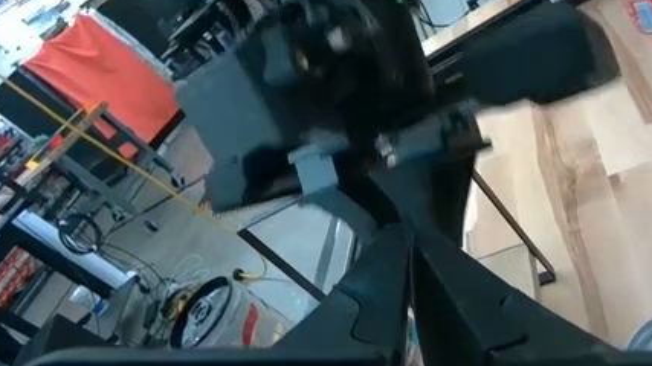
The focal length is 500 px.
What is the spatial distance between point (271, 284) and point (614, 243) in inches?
86.12

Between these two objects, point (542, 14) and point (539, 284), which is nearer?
point (542, 14)

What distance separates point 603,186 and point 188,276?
307.0cm

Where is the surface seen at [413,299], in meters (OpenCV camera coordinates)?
(0.016, 0.022, 0.091)

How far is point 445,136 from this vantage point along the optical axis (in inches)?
7.14

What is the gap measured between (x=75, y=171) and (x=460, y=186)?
4.54 m

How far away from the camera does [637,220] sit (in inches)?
14.70

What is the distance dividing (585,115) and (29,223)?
139.56 inches

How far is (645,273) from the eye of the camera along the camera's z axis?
0.34 m

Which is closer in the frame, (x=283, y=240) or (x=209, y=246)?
(x=283, y=240)

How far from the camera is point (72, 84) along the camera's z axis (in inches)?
195.01

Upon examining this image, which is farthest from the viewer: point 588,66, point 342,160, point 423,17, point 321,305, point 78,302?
point 78,302

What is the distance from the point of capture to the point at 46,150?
397.3cm

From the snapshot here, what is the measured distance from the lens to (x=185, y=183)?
4.58 m

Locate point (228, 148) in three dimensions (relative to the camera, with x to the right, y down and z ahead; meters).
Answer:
(-0.031, -0.011, 0.162)

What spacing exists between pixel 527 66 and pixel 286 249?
8.330ft

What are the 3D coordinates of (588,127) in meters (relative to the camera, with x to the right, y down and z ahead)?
(0.263, -0.056, 0.474)

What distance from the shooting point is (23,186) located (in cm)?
314.6

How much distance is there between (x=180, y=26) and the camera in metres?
4.39

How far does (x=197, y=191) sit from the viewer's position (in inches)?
169.34

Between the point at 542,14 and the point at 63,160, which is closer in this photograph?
the point at 542,14

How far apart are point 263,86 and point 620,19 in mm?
567

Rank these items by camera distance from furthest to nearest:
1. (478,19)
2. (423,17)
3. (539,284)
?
(423,17) → (478,19) → (539,284)
